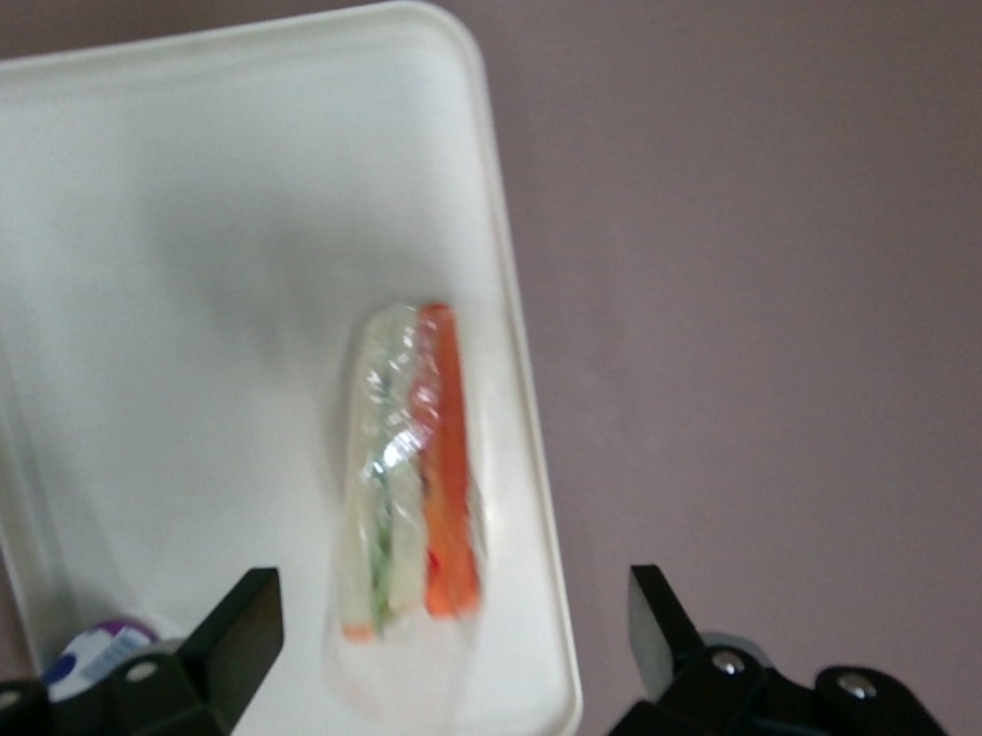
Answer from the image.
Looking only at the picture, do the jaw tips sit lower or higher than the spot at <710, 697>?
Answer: Higher.
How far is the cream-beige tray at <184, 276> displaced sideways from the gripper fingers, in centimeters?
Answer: 13.9 cm to the left.
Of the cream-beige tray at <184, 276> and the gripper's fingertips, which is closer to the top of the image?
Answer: The cream-beige tray at <184, 276>.
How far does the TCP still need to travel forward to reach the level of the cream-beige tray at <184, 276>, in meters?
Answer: 0.133 m.
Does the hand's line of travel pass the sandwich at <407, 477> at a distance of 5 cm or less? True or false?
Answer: True.
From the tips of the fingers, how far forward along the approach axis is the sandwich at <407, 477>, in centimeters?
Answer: 12.9 cm.
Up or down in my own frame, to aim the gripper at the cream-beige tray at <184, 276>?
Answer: Up.
